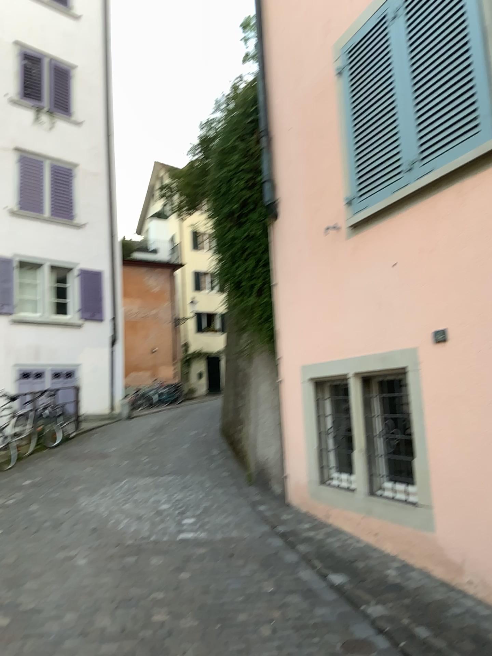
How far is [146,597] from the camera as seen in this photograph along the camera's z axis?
3.38 meters

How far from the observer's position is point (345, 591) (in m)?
3.41

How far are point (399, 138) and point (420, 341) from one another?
4.68 feet

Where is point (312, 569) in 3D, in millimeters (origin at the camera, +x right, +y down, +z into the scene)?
(454, 1678, 3781)

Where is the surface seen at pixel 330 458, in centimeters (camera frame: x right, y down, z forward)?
(75, 119, 489)

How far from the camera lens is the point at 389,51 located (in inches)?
155

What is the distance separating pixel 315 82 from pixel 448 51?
1.71m

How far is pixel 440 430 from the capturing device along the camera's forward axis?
11.3 ft

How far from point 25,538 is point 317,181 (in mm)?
3907

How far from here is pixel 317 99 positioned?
4.87 meters

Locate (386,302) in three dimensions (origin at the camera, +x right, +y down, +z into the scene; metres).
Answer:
(1.02, -0.17, 3.97)

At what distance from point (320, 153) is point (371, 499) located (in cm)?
294

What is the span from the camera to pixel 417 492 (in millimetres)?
3660

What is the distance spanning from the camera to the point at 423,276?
361 cm

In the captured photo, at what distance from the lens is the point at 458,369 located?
3.28 meters

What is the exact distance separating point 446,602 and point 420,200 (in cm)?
250

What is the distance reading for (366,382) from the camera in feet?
14.0

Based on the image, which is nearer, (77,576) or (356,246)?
(77,576)

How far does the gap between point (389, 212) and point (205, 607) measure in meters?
2.92
